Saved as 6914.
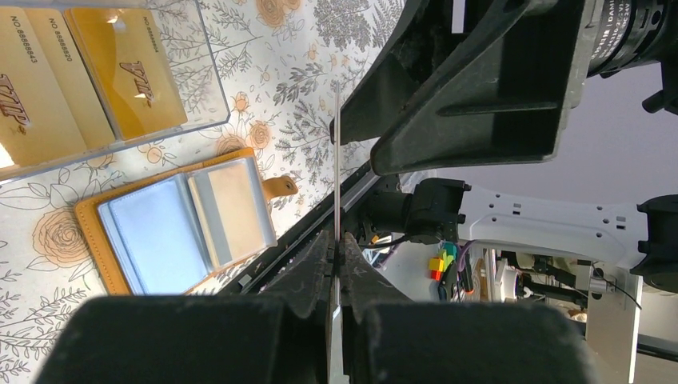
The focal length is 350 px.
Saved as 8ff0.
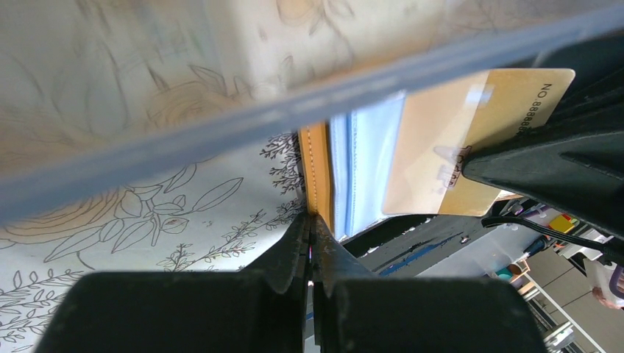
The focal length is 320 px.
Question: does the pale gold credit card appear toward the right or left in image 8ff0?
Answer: Right

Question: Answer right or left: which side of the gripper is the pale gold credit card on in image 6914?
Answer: Left

